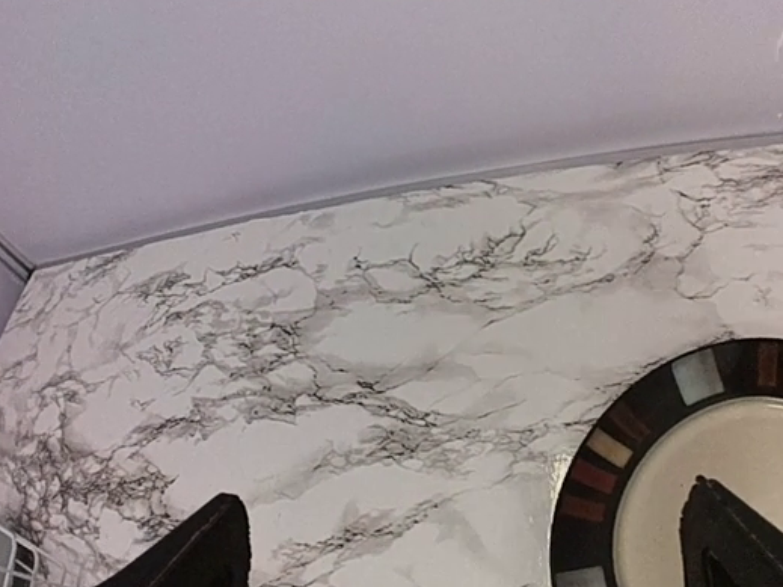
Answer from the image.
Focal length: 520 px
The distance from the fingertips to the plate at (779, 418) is 24.5 centimetres.
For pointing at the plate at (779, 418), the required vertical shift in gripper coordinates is down.
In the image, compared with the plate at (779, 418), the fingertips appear lower.
